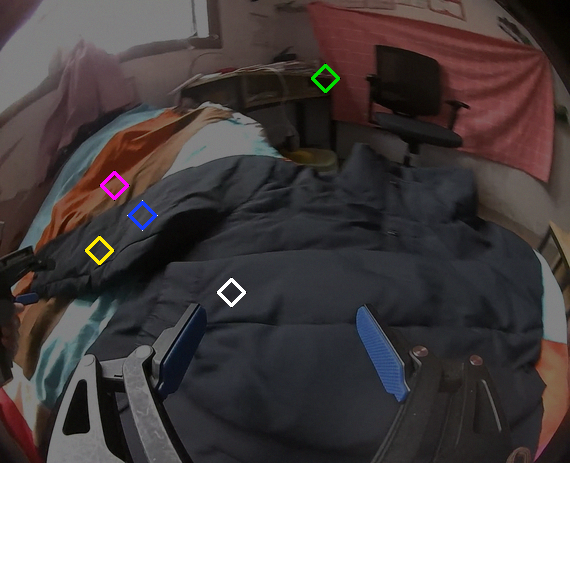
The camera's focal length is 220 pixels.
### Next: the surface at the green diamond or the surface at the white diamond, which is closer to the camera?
surface at the white diamond

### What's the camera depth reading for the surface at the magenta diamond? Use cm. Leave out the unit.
39.6

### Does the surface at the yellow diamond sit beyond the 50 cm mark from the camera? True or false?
False.

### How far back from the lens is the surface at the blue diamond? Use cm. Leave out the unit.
24.6

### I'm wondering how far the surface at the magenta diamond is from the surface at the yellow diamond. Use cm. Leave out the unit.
25.6

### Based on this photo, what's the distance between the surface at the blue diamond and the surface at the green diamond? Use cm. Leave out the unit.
145.1

